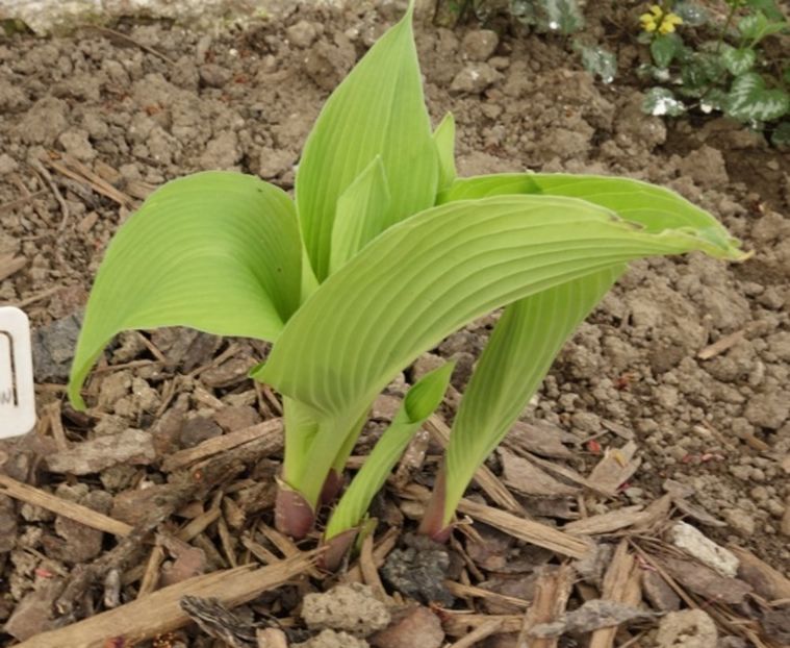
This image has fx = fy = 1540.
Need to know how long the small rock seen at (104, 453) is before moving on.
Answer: 1.7 inches or so.
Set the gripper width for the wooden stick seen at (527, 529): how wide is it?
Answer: About 0.3 inches.
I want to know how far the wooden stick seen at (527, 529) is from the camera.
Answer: I'd say 24.3 inches.
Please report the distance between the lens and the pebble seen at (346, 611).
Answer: About 21.9 inches.
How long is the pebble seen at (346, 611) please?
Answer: That's around 1.2 inches.
